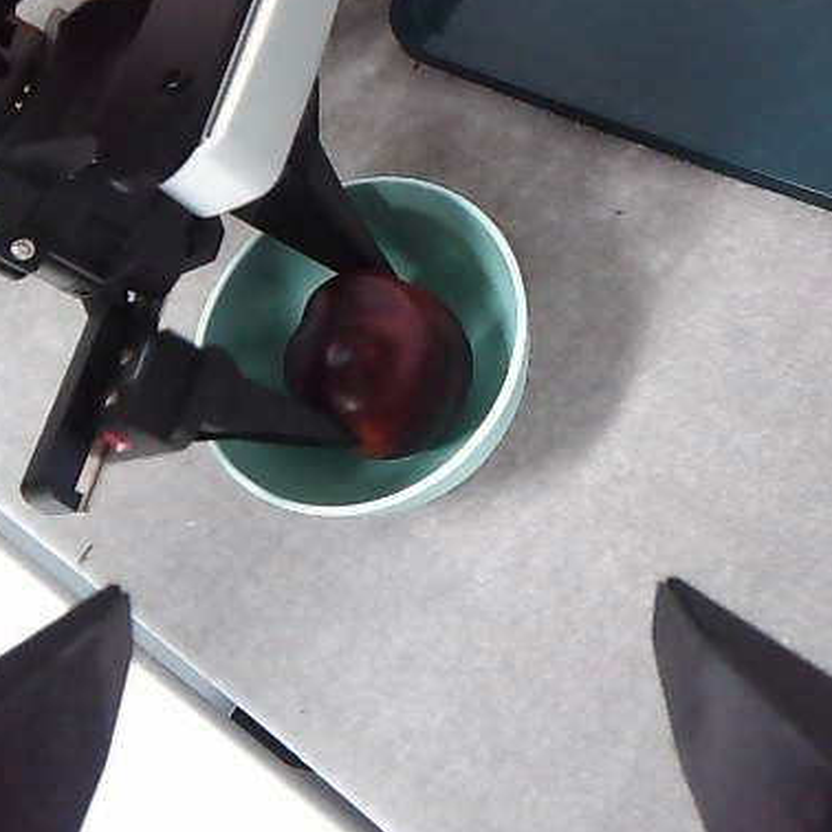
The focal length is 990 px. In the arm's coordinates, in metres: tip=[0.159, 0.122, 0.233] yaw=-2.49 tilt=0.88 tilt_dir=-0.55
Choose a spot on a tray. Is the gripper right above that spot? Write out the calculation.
Tray: at (771, 5)
Spot straight below the gripper: (666, 746)
Gap right in the image ≈ 0.067 m
Gap up in the image ≈ 0.257 m
Image right, in the arm's axes = (cos(yaw), sin(yaw)) = (cos(-2.49), sin(-2.49)) = (-0.795, -0.606)
Image up, in the arm's axes = (-sin(yaw), cos(yaw)) = (0.606, -0.795)
Move = gap right · image right + gap up · image up = 0.067 · (-0.795, -0.606) + 0.257 · (0.606, -0.795) = (0.102, -0.245) m
New position = tip + move = (0.159, 0.122) + (0.102, -0.245) = (0.261, -0.123) m
Distance to move = √(0.102² + (-0.245)²) = 0.265 m
Lined up (within 0.02 m)? 0.265 ≥ 0.02, so no
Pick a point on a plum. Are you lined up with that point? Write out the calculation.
Plum: at (379, 364)
Spot straight below the gripper: (666, 746)
Gap right in the image ≈ -0.069 m
Gap up in the image ≈ 0.111 m
Image right, in the arm's axes = (cos(yaw), sin(yaw)) = (cos(-2.49), sin(-2.49)) = (-0.795, -0.606)
Image up, in the arm's axes = (-sin(yaw), cos(yaw)) = (0.606, -0.795)
Move = gap right · image right + gap up · image up = -0.069 · (-0.795, -0.606) + 0.111 · (0.606, -0.795) = (0.122, -0.046) m
New position = tip + move = (0.159, 0.122) + (0.122, -0.046) = (0.281, 0.076) m
Distance to move = √(0.122² + (-0.046)²) = 0.130 m
Lined up (within 0.02 m)? 0.130 ≥ 0.02, so no
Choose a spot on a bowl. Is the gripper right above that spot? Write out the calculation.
Bowl: at (489, 291)
Spot straight below the gripper: (666, 746)
Gap right in the image ≈ -0.039 m
Gap up in the image ≈ 0.147 m
Image right, in the arm's axes = (cos(yaw), sin(yaw)) = (cos(-2.49), sin(-2.49)) = (-0.795, -0.606)
Image up, in the arm's axes = (-sin(yaw), cos(yaw)) = (0.606, -0.795)
Move = gap right · image right + gap up · image up = -0.039 · (-0.795, -0.606) + 0.147 · (0.606, -0.795) = (0.120, -0.093) m
New position = tip + move = (0.159, 0.122) + (0.120, -0.093) = (0.279, 0.029) m
Distance to move = √(0.120² + (-0.093)²) = 0.152 m
Lined up (within 0.02 m)? 0.152 ≥ 0.02, so no
